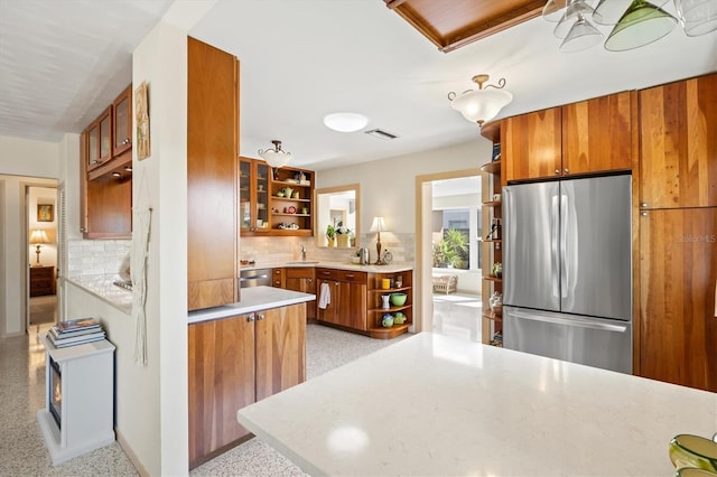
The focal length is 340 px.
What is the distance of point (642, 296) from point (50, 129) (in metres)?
5.52

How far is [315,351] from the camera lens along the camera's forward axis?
4047 mm

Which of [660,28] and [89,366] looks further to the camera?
[89,366]

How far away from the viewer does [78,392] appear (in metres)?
2.12

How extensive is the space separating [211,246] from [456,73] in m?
2.06

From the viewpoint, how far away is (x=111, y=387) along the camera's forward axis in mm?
2254

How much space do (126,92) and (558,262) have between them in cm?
334

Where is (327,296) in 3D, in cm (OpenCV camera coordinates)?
(-45, 85, 500)

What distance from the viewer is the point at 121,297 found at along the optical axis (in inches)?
99.3

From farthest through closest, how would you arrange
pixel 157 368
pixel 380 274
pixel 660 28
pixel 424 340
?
pixel 380 274, pixel 157 368, pixel 424 340, pixel 660 28

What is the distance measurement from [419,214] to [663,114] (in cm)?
282

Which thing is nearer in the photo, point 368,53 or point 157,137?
point 157,137

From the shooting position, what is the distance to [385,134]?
3.93 meters

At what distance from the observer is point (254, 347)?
7.22 feet

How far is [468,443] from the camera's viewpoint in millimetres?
716

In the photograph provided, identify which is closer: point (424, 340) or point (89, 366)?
point (424, 340)

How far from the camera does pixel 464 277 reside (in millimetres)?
8320

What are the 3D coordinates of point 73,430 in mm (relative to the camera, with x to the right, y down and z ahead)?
(-1772, 1194, 2105)

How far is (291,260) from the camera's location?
20.1 ft

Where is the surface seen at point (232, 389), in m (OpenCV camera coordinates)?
(-0.77, 0.93, 2.08)

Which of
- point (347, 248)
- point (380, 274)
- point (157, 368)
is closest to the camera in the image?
point (157, 368)

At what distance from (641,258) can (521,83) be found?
154 centimetres

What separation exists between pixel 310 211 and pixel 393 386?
5.27 m
